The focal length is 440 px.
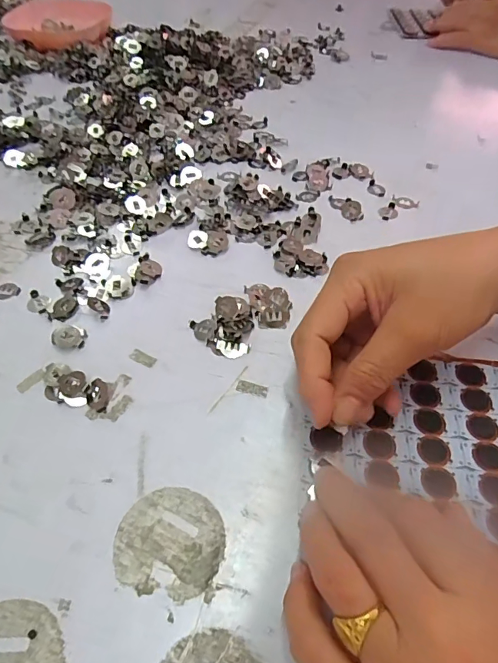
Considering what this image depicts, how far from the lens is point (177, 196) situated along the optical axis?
0.397 m

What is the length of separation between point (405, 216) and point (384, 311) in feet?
0.632

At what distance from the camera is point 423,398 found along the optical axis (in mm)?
272

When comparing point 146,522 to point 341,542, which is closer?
point 341,542

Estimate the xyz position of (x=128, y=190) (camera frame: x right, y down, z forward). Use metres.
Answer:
(-0.109, -0.128, 0.402)

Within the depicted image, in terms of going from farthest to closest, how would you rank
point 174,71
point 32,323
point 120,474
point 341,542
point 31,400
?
point 174,71
point 32,323
point 31,400
point 120,474
point 341,542

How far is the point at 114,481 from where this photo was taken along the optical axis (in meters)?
0.243

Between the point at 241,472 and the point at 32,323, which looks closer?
the point at 241,472

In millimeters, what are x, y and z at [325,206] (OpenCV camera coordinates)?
(68, -111, 394)

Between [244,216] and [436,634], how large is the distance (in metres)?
0.312

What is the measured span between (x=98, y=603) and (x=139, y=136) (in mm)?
414

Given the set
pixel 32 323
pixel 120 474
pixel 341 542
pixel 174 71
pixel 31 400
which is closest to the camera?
pixel 341 542

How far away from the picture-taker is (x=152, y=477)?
244 mm

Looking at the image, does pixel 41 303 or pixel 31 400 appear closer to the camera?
pixel 31 400

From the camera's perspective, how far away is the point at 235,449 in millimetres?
255

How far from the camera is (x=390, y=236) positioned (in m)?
0.374

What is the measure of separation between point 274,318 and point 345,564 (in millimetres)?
167

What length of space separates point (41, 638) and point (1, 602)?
0.089ft

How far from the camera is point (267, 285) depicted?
13.10 inches

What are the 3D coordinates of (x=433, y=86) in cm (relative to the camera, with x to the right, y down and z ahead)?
(23.5, -31.2, 57.0)

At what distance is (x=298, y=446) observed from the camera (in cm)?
25.4

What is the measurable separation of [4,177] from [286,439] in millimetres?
370

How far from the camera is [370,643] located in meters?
0.164
